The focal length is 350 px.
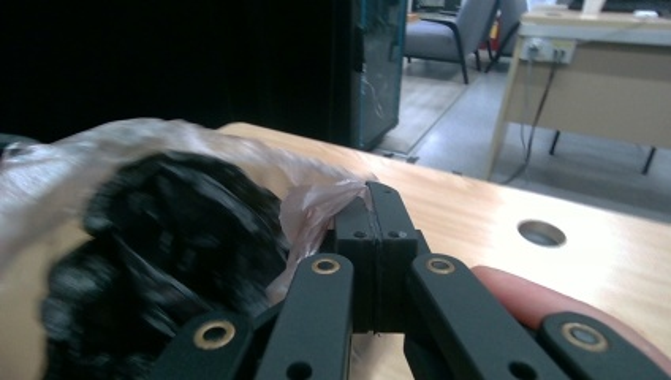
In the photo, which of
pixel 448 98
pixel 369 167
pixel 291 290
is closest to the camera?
pixel 291 290

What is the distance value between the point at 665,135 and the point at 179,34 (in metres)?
1.725

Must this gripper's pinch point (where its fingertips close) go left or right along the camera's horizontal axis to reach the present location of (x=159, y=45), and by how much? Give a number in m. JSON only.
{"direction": "left", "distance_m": 0.575}

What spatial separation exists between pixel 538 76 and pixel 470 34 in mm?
1953

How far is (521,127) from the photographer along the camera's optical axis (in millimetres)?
2071

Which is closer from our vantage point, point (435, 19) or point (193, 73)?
point (193, 73)

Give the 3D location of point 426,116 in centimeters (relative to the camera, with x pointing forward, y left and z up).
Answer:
(238.1, -63.5, 50.7)

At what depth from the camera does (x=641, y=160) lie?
1821mm

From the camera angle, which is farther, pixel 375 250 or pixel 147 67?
pixel 147 67

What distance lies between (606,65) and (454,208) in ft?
3.949

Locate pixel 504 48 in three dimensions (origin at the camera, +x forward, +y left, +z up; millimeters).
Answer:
(3211, -1589, 1327)

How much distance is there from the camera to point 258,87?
152.8cm

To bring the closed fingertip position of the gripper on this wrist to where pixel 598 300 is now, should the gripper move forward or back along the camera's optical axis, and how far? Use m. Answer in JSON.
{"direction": "forward", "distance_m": 0.197}

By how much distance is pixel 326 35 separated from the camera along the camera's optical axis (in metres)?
1.317

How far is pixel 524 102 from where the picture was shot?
1.387m

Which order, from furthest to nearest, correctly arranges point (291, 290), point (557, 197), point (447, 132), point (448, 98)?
1. point (448, 98)
2. point (447, 132)
3. point (557, 197)
4. point (291, 290)

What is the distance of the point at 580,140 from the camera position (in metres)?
2.039

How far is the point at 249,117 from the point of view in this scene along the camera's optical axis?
5.053 feet

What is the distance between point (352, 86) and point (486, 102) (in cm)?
158.1

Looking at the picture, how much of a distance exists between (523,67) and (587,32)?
21.8cm

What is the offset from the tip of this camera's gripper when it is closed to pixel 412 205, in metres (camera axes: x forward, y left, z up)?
(0.325, -0.089, -0.013)

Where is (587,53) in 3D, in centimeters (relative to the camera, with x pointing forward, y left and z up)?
(120.7, -89.6, 48.3)

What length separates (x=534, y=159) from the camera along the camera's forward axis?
73.06 inches

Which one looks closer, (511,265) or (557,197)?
(511,265)

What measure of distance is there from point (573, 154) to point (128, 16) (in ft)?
7.042

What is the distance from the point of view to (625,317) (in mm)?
294

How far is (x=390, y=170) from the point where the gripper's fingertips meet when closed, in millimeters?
408
